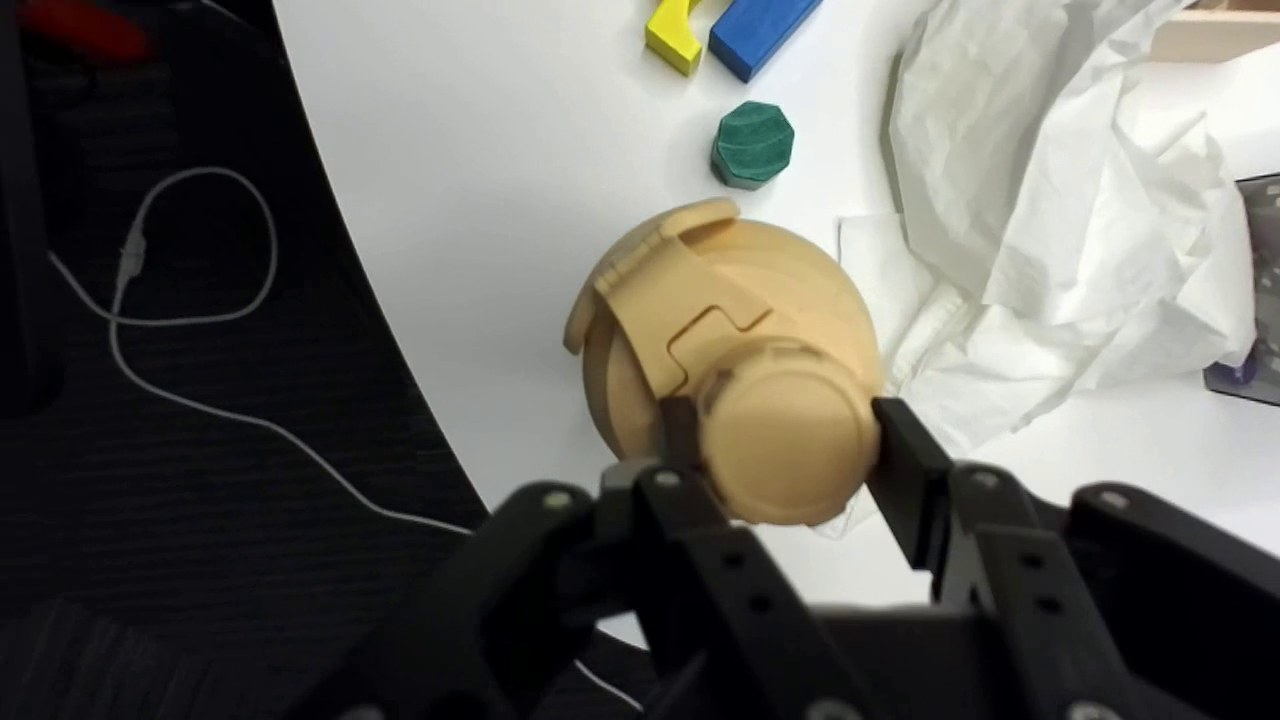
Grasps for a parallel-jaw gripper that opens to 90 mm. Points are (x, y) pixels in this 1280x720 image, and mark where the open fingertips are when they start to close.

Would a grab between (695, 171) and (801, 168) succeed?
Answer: Yes

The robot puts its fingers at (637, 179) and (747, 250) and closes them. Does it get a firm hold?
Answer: No

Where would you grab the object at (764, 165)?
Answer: [[708, 108], [788, 189]]

